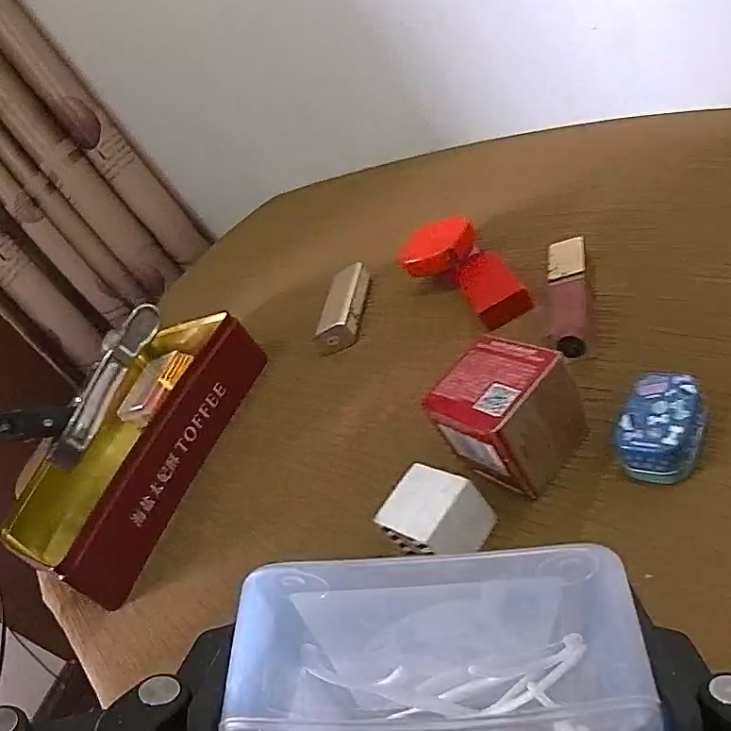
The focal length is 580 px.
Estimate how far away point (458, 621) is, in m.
0.085
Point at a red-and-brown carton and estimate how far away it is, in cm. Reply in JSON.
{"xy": [508, 414], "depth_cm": 20.8}
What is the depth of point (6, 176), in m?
0.778
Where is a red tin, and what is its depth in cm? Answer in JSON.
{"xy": [164, 447], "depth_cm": 36.8}
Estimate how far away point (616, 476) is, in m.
0.215
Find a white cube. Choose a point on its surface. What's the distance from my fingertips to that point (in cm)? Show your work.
Where the fingertips would meet: pixel (445, 586), depth ≈ 12.9 cm
White cube: pixel (438, 513), depth ≈ 21.2 cm
Ahead = object depth - fingertip depth = 21.2 - 12.9 = 8.3 cm
Right of the fingertips ≈ -0.2 cm
Down from the fingertips ≈ -0.4 cm
Distance = √(ahead² + right² + down²) = √(8.3² + (-0.2)² + (-0.4)²) = 8.3 cm
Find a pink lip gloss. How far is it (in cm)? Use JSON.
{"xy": [570, 301], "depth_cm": 27.3}
